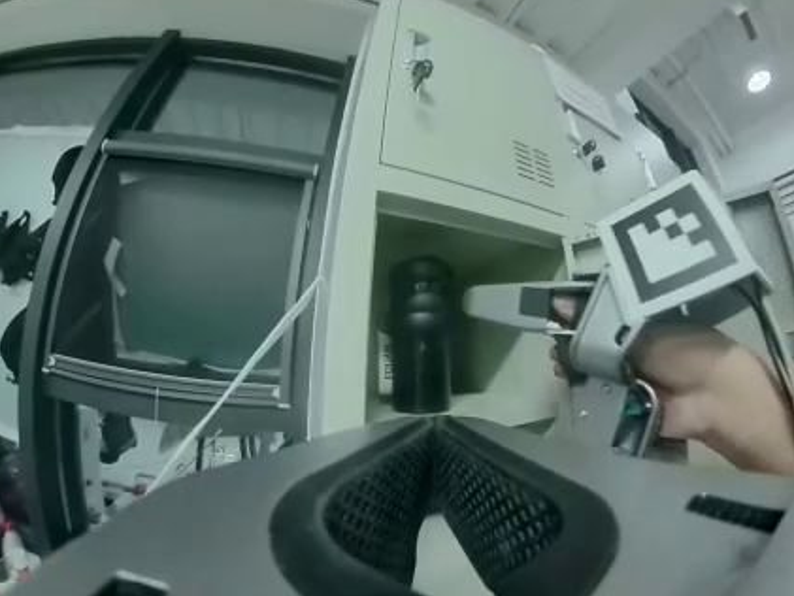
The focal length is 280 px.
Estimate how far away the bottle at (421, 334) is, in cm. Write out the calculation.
Physical span ~ 7.5 cm
Endpoints: (391, 334), (451, 334)
Span in the image = 451 - 391 = 60 px
Depth = focal length * physical span / span in the image = 280 * 7.5 / 60 = 35.0 cm
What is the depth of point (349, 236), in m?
0.238
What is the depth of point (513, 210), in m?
0.336
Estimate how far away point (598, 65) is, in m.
1.467
